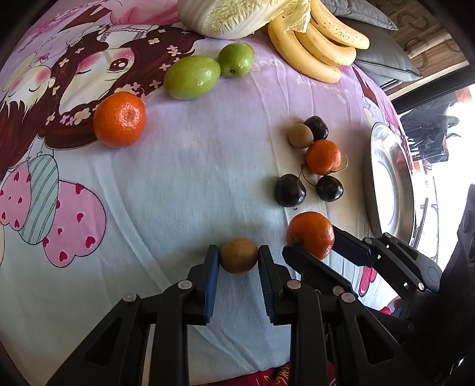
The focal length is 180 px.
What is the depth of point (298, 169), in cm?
16.9
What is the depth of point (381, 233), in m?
0.18
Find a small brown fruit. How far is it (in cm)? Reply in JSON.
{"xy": [300, 137], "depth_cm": 15.9}
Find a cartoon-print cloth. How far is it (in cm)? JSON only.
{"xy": [98, 224], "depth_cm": 10.1}
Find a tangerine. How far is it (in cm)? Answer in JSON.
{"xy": [119, 121], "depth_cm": 9.0}
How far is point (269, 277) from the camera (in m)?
0.09
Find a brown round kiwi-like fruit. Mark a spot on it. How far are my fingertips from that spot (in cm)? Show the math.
Where the fingertips would meet: at (236, 251), depth ≈ 13.1 cm
Brown round kiwi-like fruit: at (238, 256), depth ≈ 11.2 cm
Forward = object depth − fingertip depth = 11.2 − 13.1 = -1.9 cm
Right of the fingertips ≈ 0.1 cm
Down from the fingertips ≈ -0.2 cm
Distance = √(forward² + right² + down²) = √((-1.9)² + 0.1² + (-0.2)²) = 1.9 cm
